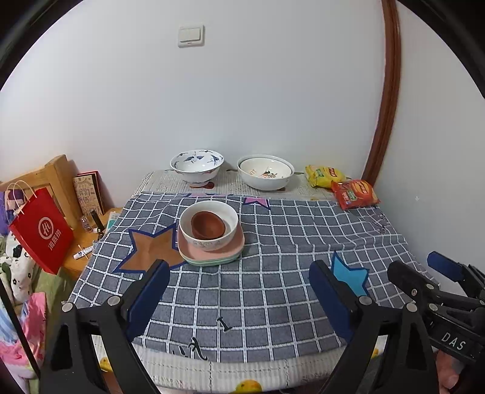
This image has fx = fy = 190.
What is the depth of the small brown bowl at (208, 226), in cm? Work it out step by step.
True size: about 7.2 cm
Edge pixels: (191, 225), (225, 225)
Size in pixels = 225 - 191 = 34 px
Distance from the camera = focal length * true size / size in pixels = 190 * 7.2 / 34 = 40.2 cm
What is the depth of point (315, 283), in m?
0.103
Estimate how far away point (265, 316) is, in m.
0.296
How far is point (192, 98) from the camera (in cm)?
55.3
